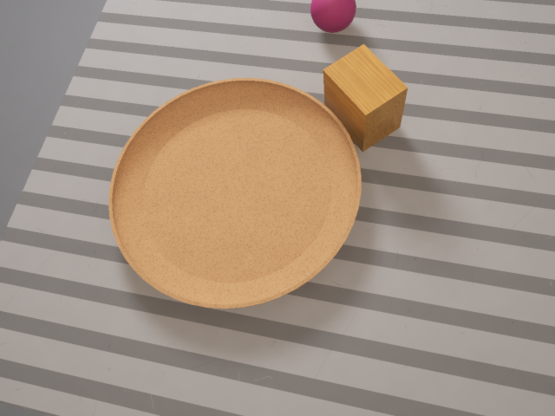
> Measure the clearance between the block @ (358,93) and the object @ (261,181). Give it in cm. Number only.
0.5
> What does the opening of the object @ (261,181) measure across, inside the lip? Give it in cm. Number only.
27.1
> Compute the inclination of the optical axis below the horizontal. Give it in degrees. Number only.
66
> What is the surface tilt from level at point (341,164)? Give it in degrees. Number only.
26
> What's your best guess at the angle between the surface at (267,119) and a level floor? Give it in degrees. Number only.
0
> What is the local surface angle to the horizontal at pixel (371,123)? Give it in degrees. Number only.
90
